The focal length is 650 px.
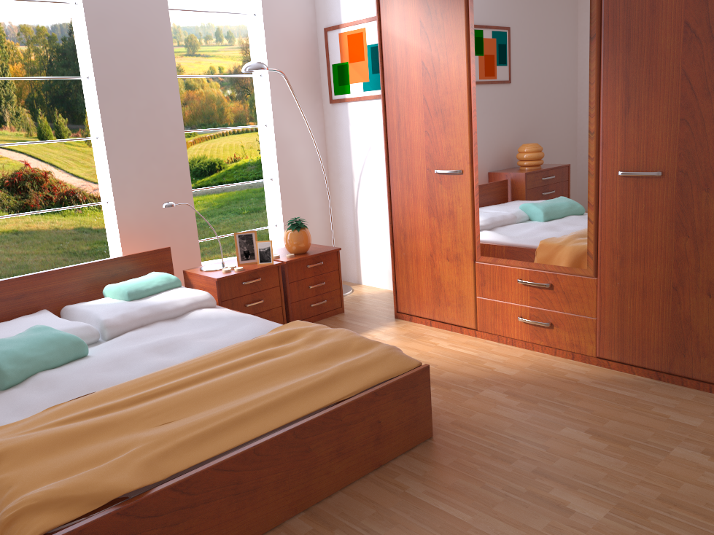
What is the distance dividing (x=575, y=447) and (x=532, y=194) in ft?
4.13

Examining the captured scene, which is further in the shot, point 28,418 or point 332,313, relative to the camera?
point 332,313

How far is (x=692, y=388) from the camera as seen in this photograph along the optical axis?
2734mm

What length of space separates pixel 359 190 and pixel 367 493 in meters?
2.83

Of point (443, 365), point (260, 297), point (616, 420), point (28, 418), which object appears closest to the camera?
point (28, 418)

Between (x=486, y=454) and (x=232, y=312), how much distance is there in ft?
4.82

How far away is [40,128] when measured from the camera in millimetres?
5376

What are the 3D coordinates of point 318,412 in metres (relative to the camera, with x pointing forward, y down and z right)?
(2.12, 0.48, -0.13)

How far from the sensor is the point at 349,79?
449cm

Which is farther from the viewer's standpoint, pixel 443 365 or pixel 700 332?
pixel 443 365

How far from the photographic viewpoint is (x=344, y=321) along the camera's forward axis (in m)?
3.99

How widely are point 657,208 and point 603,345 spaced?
27.0 inches

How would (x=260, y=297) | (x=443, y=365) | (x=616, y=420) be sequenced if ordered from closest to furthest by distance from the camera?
1. (x=616, y=420)
2. (x=443, y=365)
3. (x=260, y=297)

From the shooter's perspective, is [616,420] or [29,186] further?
[29,186]

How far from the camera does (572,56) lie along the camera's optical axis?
2819 millimetres

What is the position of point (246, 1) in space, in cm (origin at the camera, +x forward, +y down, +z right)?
(441, -181, -75)

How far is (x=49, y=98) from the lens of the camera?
539cm

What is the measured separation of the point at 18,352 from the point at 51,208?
3347 mm

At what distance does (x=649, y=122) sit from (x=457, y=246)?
3.88 feet

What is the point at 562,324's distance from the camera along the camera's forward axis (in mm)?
3140

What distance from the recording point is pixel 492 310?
3434mm

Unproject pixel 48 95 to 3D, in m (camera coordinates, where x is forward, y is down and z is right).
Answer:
(5.38, -1.43, -2.56)

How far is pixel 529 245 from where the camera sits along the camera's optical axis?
317cm
